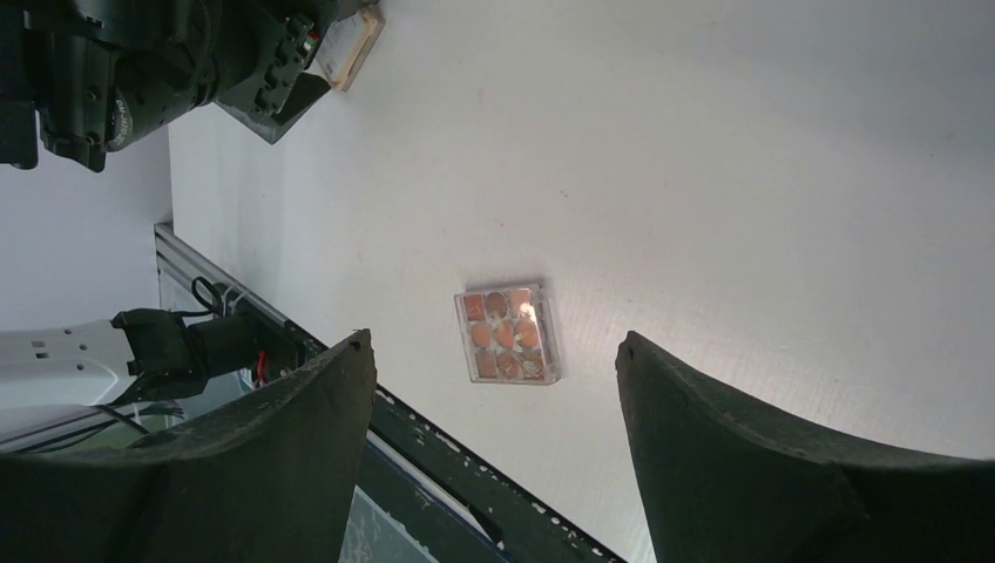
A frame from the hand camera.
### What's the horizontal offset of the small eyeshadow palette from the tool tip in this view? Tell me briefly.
Probably 0.3 inches to the right.

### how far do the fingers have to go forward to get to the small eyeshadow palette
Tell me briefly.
Estimated 4.0 inches.

